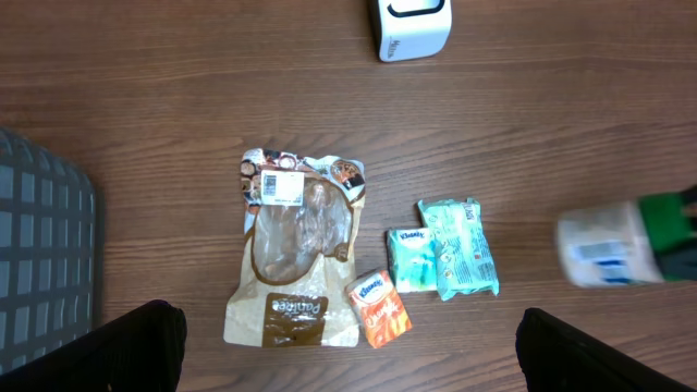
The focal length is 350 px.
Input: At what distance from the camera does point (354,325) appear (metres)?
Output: 0.412 m
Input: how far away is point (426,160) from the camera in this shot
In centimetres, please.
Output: 46.2 cm
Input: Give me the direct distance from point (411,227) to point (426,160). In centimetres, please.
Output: 8.9 cm
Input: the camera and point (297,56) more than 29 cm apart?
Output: yes
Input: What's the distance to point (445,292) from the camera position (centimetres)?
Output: 40.6 cm
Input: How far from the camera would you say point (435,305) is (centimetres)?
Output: 43.7 cm
